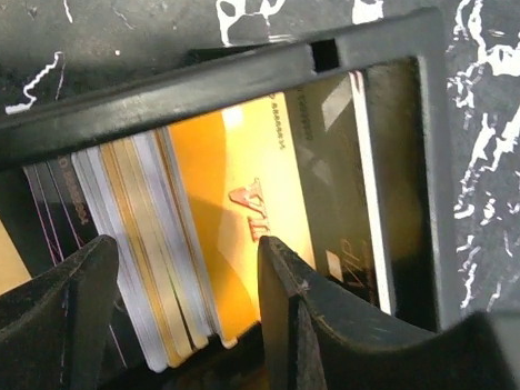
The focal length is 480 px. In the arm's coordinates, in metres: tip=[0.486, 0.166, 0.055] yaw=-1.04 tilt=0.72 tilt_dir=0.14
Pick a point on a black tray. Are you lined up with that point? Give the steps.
Black tray: pixel (160, 100)
Spot straight below the gripper: (174, 234)
Gap right in the image ≈ -0.016 m
Gap up in the image ≈ 0.045 m
Image right, in the arm's axes = (cos(yaw), sin(yaw)) = (cos(-1.04), sin(-1.04)) = (0.506, -0.862)
Image up, in the arm's axes = (-sin(yaw), cos(yaw)) = (0.862, 0.506)
Move = gap right × image right + gap up × image up = -0.016 × (0.506, -0.862) + 0.045 × (0.862, 0.506) = (0.031, 0.037) m
New position = tip + move = (0.486, 0.166) + (0.031, 0.037) = (0.517, 0.203) m
Length of the move = √(0.031² + 0.037²) = 0.048 m
Lined up (within 0.02 m)? 0.048 ≥ 0.02, so no
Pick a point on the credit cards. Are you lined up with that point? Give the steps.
Credit cards: pixel (158, 215)
Spot straight below the gripper: (174, 234)
Gap right in the image ≈ -0.005 m
Gap up in the image ≈ 0.007 m
Image right, in the arm's axes = (cos(yaw), sin(yaw)) = (cos(-1.04), sin(-1.04)) = (0.506, -0.862)
Image up, in the arm's axes = (-sin(yaw), cos(yaw)) = (0.862, 0.506)
Move = gap right × image right + gap up × image up = -0.005 × (0.506, -0.862) + 0.007 × (0.862, 0.506) = (0.004, 0.008) m
New position = tip + move = (0.486, 0.166) + (0.004, 0.008) = (0.490, 0.174) m
Length of the move = √(0.004² + 0.008²) = 0.009 m
Lined up (within 0.02 m)? 0.009 < 0.02, so yes
